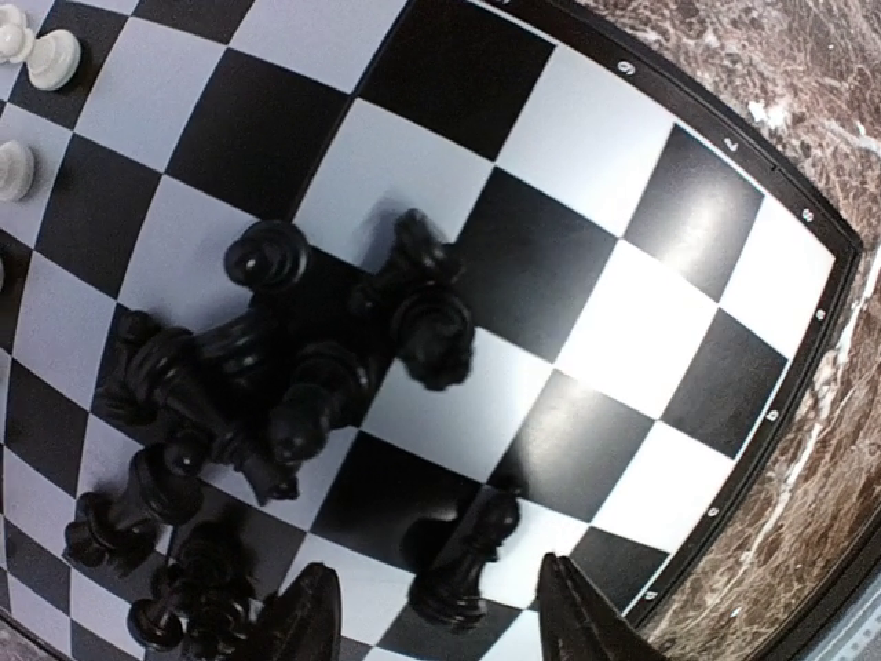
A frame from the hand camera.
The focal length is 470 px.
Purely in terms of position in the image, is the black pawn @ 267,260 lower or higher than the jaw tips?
higher
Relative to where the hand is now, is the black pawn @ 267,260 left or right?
left
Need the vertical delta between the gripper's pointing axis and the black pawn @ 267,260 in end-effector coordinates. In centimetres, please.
up: 6.5 cm
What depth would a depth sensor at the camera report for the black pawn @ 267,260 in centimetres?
8.4 cm
